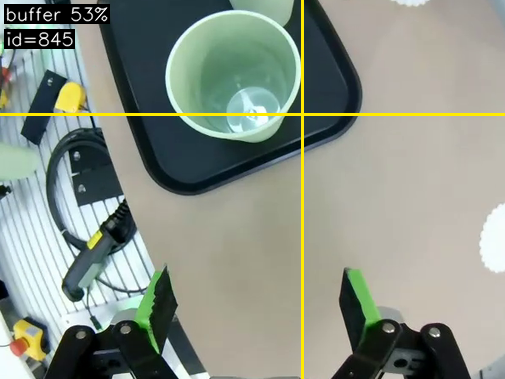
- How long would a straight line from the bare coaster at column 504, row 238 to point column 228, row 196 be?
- around 37.9 cm
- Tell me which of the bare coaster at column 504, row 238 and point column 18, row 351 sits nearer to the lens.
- the bare coaster at column 504, row 238
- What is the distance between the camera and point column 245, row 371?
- around 36.5 cm
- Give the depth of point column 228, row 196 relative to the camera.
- around 34.9 cm
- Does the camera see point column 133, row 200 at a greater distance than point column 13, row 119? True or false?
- false
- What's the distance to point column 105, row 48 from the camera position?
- around 34.3 cm
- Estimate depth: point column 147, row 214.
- around 35.9 cm
